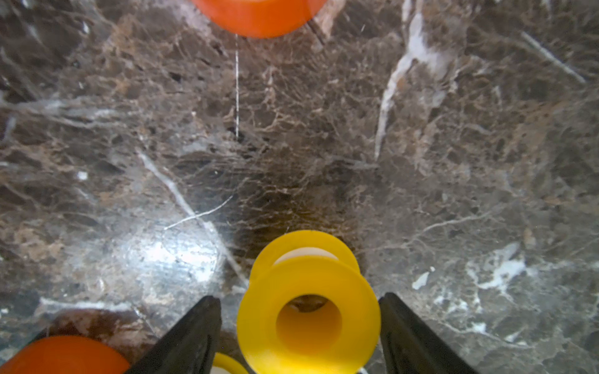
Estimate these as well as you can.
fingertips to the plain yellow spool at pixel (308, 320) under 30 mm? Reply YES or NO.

YES

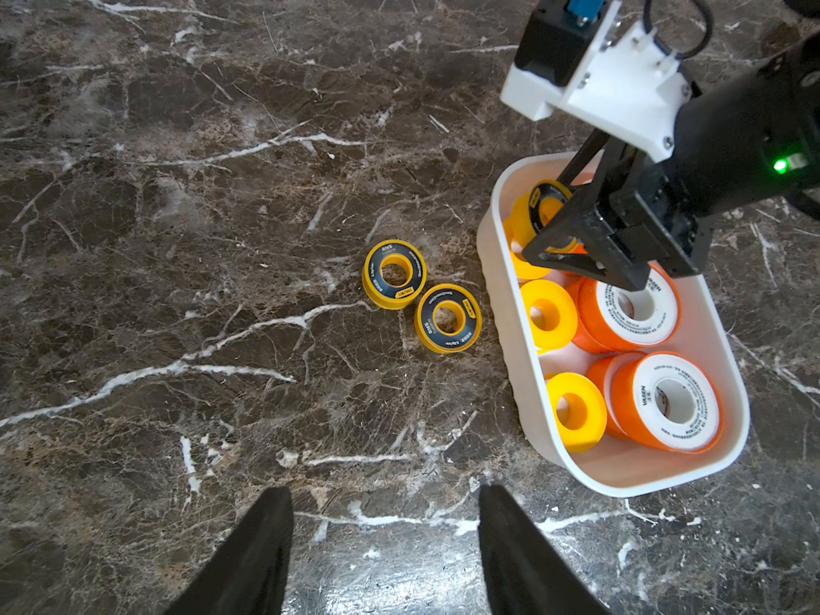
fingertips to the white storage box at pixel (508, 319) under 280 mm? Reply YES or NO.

YES

